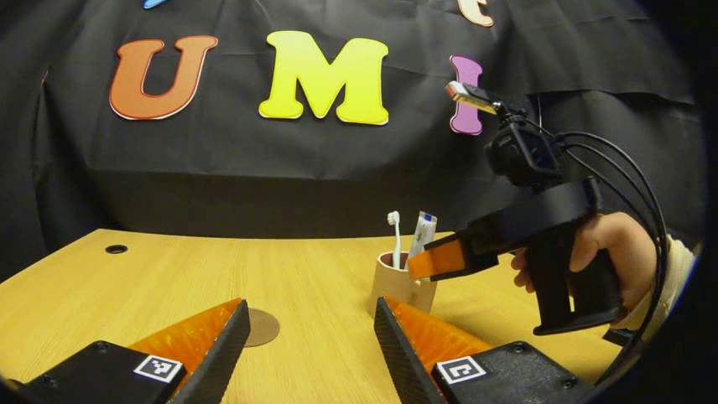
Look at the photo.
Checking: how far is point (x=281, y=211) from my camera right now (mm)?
617 millimeters
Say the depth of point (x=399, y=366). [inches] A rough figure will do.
4 inches
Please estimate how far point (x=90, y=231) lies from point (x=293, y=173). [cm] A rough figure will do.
58 centimeters
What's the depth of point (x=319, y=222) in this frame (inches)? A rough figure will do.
26 inches
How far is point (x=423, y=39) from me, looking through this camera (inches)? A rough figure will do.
27 inches
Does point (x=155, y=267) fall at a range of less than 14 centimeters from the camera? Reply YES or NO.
NO
